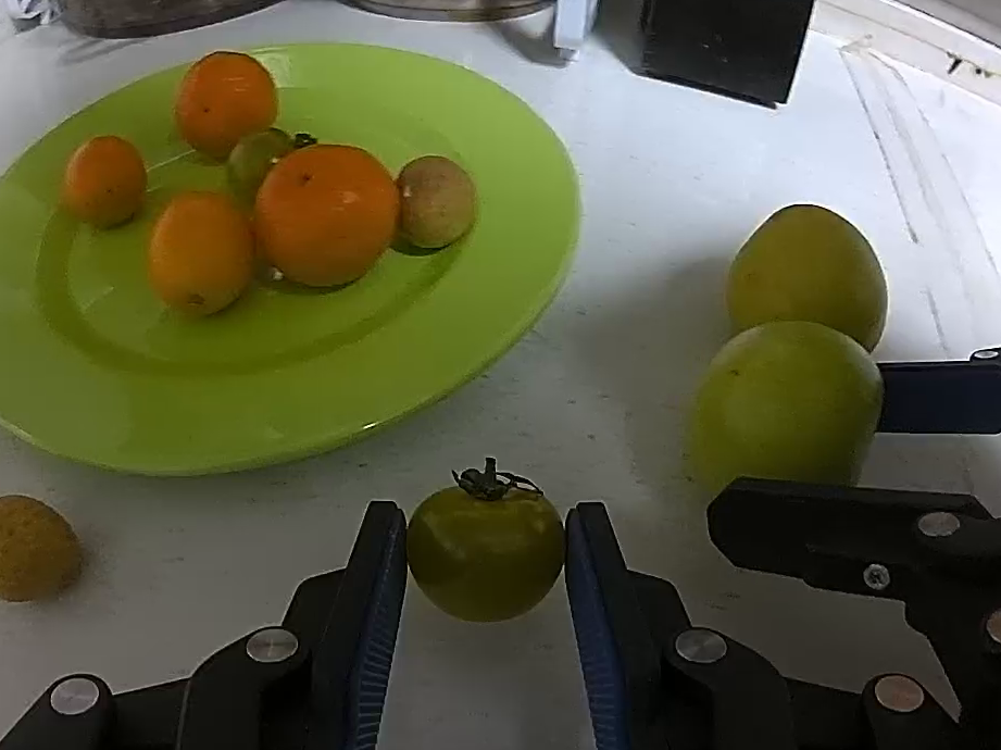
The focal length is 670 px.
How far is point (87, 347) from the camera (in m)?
0.171
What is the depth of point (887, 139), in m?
0.312
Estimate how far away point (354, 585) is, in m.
0.093
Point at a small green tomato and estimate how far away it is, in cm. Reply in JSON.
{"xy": [485, 554], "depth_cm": 11.2}
